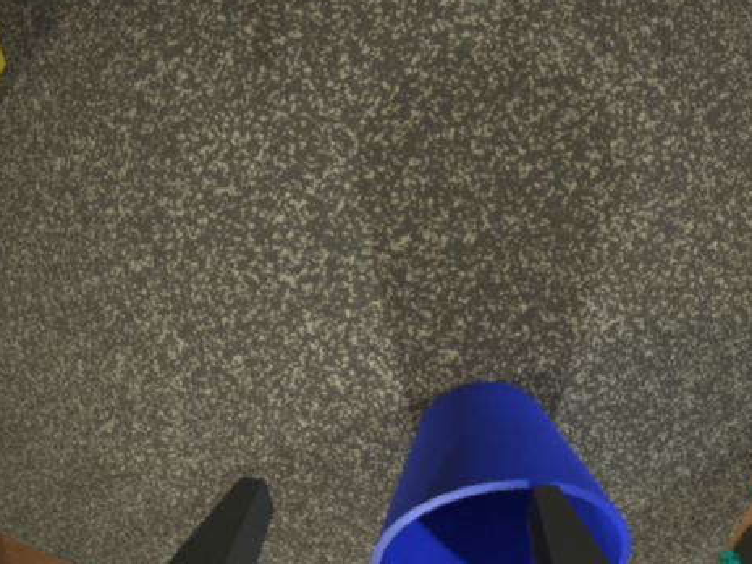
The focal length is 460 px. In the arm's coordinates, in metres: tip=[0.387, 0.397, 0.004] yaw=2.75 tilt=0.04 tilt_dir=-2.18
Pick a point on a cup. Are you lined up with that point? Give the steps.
Cup: pixel (481, 535)
Where the gripper would land: (410, 362)
Error right in the picture ≈ 0.032 m
Error up in the picture ≈ -0.072 m
Picture right, in the arm's axes = (cos(yaw), sin(yaw)) = (cos(2.75), sin(2.75)) = (-0.924, 0.382)
Picture up, in the arm's axes = (-sin(yaw), cos(yaw)) = (-0.382, -0.924)
Move = error right × picture right + error up × picture up = 0.032 × (-0.924, 0.382) + (-0.072) × (-0.382, -0.924) = (-0.002, 0.079) m
Goal = tip + move = (0.387, 0.397) + (-0.002, 0.079) = (0.385, 0.476) m
Distance to move = √((-0.002)² + 0.079²) = 0.079 m
Lined up (within 0.02 m)? 0.079 ≥ 0.02, so no
